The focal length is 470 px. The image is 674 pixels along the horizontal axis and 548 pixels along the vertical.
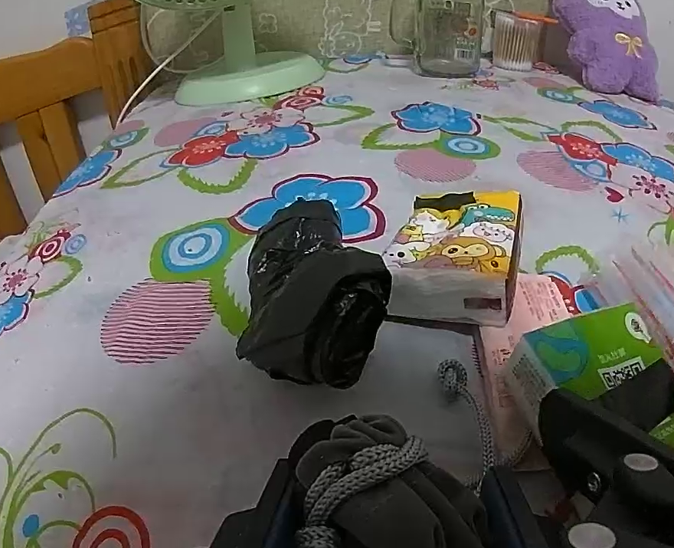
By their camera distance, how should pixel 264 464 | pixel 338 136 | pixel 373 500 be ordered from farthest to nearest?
pixel 338 136 → pixel 264 464 → pixel 373 500

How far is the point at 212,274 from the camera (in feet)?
0.73

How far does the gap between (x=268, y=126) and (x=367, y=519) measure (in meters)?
0.35

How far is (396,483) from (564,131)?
0.37m

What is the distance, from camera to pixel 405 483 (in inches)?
3.64

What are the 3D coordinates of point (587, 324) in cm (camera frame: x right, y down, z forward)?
(7.5, 1.3, 12.6)

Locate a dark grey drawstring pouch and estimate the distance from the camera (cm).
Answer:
(409, 537), 8.1 cm

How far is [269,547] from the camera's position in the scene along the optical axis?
75 mm

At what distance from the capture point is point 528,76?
1.743ft

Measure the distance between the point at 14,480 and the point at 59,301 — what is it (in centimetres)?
10.7

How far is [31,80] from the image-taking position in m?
0.54

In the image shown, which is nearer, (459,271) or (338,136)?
(459,271)

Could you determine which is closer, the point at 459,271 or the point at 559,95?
the point at 459,271

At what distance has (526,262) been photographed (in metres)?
0.22

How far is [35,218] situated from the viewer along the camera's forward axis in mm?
308

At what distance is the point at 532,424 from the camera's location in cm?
12.1

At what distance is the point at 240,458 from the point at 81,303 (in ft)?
0.44

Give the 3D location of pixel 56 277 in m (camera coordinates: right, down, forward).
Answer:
(-0.164, -0.004, 0.240)
